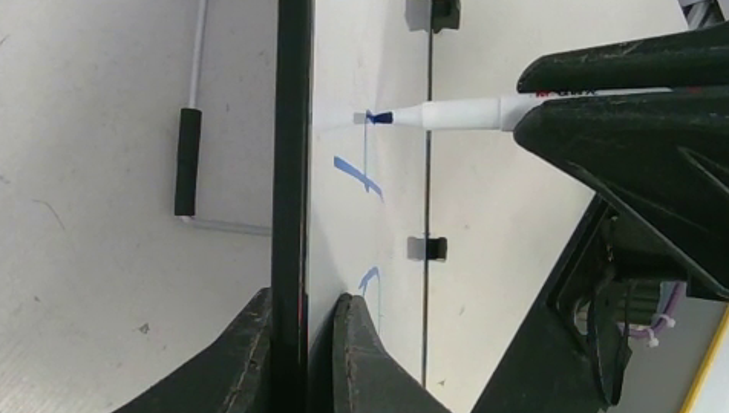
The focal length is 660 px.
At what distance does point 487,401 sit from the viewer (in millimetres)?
466

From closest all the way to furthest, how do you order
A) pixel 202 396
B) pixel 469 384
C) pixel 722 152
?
pixel 202 396, pixel 722 152, pixel 469 384

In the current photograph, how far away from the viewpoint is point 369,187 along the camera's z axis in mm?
167

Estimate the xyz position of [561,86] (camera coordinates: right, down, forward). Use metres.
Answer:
(0.051, -0.031, 0.177)

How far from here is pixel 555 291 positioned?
1.703ft

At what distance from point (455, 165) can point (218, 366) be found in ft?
1.210

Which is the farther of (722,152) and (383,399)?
(722,152)

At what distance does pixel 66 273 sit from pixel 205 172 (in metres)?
0.084

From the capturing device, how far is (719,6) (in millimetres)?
712

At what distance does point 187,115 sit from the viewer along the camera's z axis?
0.327m

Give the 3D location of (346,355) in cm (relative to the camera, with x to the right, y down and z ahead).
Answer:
(-0.3, 2.4, 10.5)

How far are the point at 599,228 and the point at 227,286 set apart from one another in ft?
1.107

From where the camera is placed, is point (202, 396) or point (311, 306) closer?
point (202, 396)

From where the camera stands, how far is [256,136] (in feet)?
1.157

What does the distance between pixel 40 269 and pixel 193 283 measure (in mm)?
74

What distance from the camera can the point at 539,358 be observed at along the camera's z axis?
0.506m

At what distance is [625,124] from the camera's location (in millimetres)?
161

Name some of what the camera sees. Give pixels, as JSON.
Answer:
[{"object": "wire stand", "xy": [187, 164]}]
